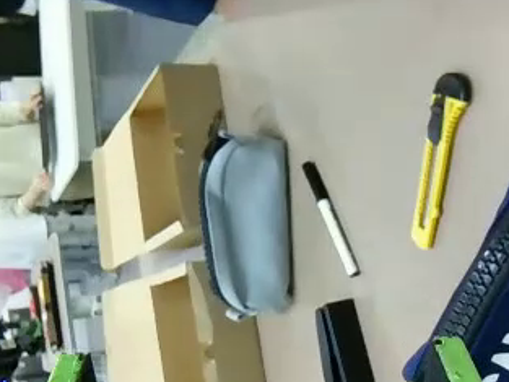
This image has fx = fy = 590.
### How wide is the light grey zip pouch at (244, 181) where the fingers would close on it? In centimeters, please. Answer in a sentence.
The light grey zip pouch at (244, 181) measures 9.9 centimeters across.

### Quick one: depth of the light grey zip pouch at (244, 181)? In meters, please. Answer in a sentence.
Seen from the camera, the light grey zip pouch at (244, 181) lies at a depth of 0.672 meters.

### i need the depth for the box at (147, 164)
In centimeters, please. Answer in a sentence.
In camera coordinates, the box at (147, 164) has a depth of 96.6 centimeters.

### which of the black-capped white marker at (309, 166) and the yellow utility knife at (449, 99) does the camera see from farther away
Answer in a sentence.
Between the black-capped white marker at (309, 166) and the yellow utility knife at (449, 99), the more distant from the lens is the black-capped white marker.

